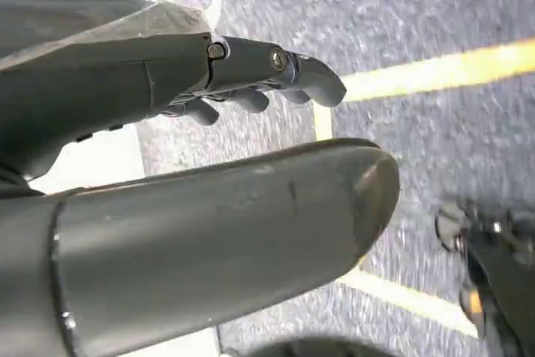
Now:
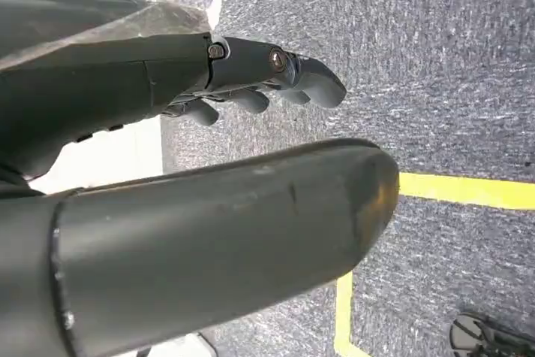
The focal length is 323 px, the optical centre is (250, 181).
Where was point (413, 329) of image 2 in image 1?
[400, 233]
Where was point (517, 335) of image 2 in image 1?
[498, 209]
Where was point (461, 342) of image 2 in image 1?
[445, 229]
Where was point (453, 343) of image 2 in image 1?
[438, 231]
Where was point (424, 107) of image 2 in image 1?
out of view
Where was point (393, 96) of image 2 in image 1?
out of view
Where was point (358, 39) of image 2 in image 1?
out of view
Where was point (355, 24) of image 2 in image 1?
out of view
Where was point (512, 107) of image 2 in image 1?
out of view
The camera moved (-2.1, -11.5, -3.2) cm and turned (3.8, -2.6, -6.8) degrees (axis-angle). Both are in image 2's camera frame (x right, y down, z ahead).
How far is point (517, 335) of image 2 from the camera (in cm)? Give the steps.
Match in image 1: (498, 209)
Lens distortion: small
Without the rotation = (498, 209) rotated by (-3.8, 2.6, 6.8) degrees = (518, 264)
Disparity in y = 264 - 335 = -71 px
Pixels from centre = 264 - 181 = 83 px
Depth = (focal length * move down - pixels from centre * move ahead) / disparity = (323 * (-11.5) - 83 * (-3.2)) / (-71) = (-3714.5 - (-265.6)) / (-71) = -3448.9 / (-71) = 48.6 cm
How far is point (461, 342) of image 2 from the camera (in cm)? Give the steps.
Match in image 1: (445, 229)
Lens distortion: small
Without the rotation = (445, 229) rotated by (-3.8, 2.6, 6.8) degrees = (460, 278)
Disparity in y = 278 - 342 = -64 px
Pixels from centre = 278 - 181 = 97 px
Depth = (focal length * move down - pixels from centre * move ahead) / disparity = (323 * (-11.5) - 97 * (-3.2)) / (-64) = (-3714.5 - (-310.4)) / (-64) = -3404.1 / (-64) = 53.2 cm
